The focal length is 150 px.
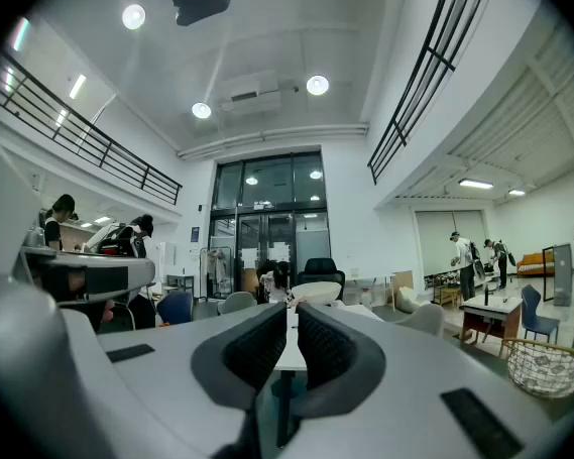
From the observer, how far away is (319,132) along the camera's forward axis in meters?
3.78

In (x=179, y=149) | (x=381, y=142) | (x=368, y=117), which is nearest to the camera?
(x=381, y=142)

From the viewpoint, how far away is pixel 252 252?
3.98 m

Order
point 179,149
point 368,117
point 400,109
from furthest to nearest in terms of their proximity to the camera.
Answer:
1. point 179,149
2. point 368,117
3. point 400,109

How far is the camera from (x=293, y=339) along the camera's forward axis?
0.60m

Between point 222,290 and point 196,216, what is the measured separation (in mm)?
2234

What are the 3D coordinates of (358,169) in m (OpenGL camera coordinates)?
(1.874, 1.577, -3.622)

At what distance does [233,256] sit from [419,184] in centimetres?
476.0

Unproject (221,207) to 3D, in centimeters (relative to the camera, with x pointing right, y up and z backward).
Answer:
(-201.6, 67.8, -449.7)

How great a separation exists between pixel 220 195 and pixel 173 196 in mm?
1540

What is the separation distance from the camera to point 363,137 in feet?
12.33

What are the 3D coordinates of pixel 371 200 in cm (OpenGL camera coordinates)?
(208.4, 72.6, -341.1)

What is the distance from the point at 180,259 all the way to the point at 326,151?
5192 mm

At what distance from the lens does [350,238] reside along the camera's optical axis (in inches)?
131.69

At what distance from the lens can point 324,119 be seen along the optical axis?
12.906 ft

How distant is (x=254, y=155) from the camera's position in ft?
14.71

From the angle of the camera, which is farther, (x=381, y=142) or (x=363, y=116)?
(x=363, y=116)

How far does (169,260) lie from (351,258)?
16.024ft

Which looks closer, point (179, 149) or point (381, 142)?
point (381, 142)

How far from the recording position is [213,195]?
4.50 m

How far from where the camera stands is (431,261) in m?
2.87

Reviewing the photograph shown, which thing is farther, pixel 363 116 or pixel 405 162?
pixel 363 116

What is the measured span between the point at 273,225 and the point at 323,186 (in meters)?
1.73
